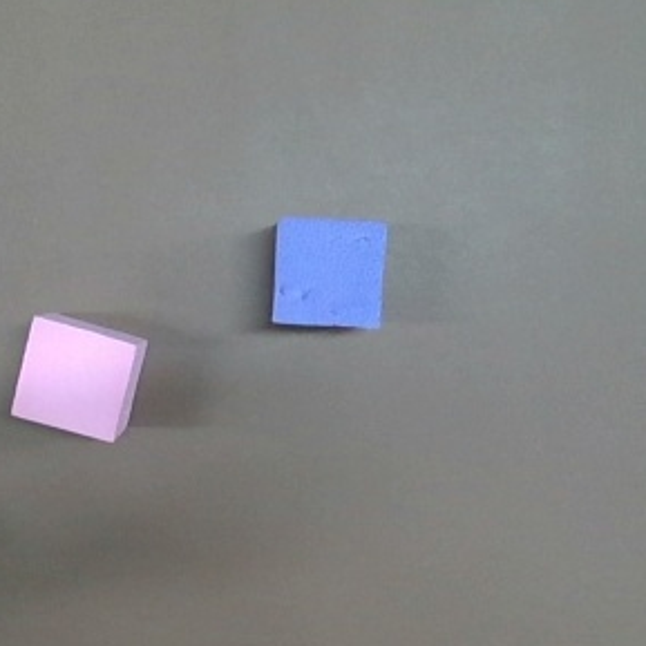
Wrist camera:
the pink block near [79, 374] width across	6.6 cm
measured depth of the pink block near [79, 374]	49.5 cm
